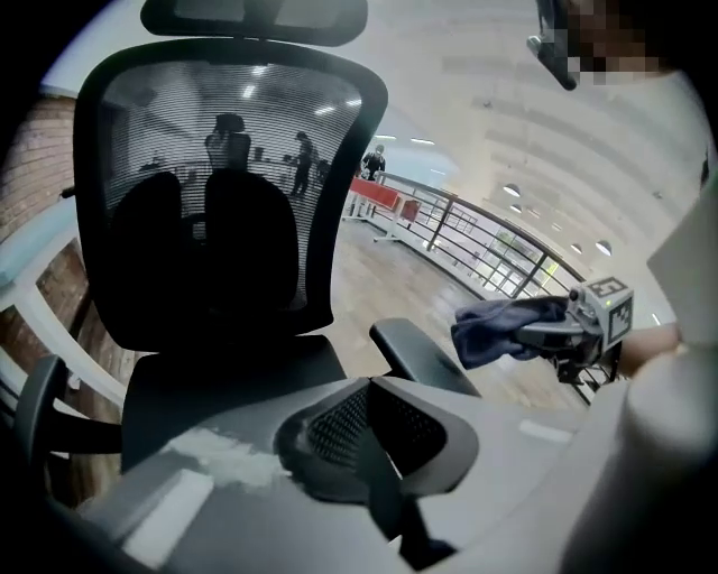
Prompt: Tell me the distance from the viewpoint to the dark blue knitted cloth at <498, 331>. Use m. Round it. Leave out the unit.
Response: 0.2

Prompt: The surface at <495, 277> and the black office chair at <224, 279>: which one is nearer to the camera?
Response: black office chair at <224, 279>

Prompt: What depth would a depth sensor at the camera report for the railing at <471, 241>? Use m. Round it. Leave out the unit.
Response: 2.2

Prompt: How far would I have to move to get from the railing at <471, 241> to the surface at <411, 234> in a straight line? Use m. Round it. Leave out the unit.
Response: 1.0

